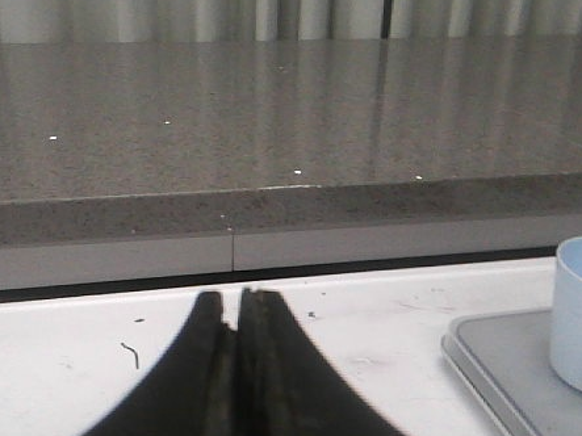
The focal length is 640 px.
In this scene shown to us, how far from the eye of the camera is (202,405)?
0.081 meters

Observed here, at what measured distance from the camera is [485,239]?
0.661 m

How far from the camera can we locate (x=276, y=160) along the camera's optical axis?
0.625 metres

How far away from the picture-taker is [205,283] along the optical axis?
1.966 feet

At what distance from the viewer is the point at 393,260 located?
0.652m

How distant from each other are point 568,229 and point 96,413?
1.612ft

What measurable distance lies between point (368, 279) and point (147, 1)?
728 mm

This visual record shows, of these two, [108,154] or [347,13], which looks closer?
[108,154]

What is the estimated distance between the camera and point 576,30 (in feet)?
4.271

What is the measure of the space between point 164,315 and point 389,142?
0.299 metres

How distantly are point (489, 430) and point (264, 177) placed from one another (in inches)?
10.71

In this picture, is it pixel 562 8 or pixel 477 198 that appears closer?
pixel 477 198

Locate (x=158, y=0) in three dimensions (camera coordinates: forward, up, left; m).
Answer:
(1.122, 0.388, 0.236)

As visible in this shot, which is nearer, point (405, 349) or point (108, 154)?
point (405, 349)

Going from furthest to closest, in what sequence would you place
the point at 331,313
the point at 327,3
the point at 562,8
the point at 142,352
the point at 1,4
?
the point at 562,8, the point at 327,3, the point at 1,4, the point at 331,313, the point at 142,352

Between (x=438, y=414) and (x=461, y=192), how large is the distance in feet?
0.740

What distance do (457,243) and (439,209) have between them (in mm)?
56

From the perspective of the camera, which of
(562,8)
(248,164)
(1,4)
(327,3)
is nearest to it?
(248,164)

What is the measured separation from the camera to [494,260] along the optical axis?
66.7 cm

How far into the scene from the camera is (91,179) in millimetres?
566

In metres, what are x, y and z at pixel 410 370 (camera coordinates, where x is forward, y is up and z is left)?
(0.505, -0.116, -0.090)

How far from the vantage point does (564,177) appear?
2.074 ft

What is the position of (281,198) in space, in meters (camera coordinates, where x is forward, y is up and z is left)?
(0.572, 0.017, 0.008)
